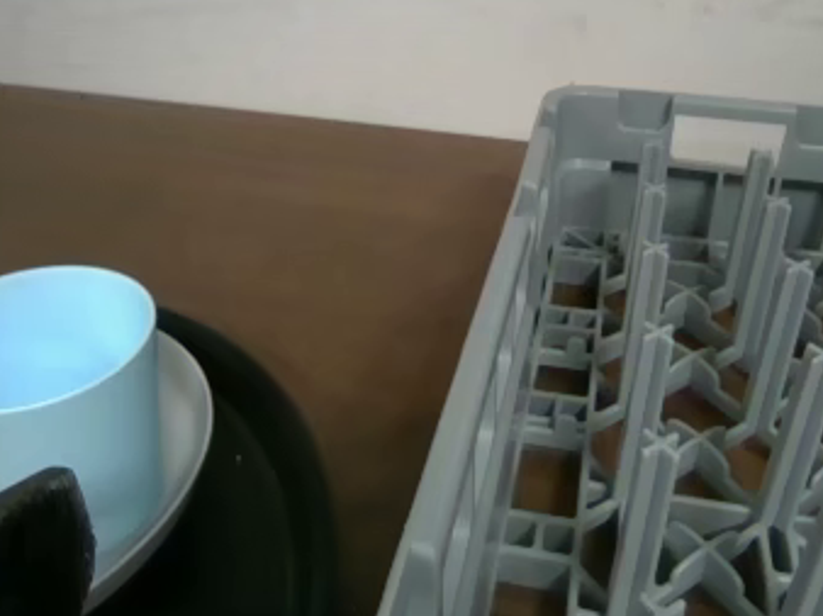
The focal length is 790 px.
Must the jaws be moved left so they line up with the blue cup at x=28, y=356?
Yes.

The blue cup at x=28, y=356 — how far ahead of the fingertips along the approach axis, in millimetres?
170 millimetres.

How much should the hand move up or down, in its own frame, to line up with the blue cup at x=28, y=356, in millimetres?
93 millimetres down.

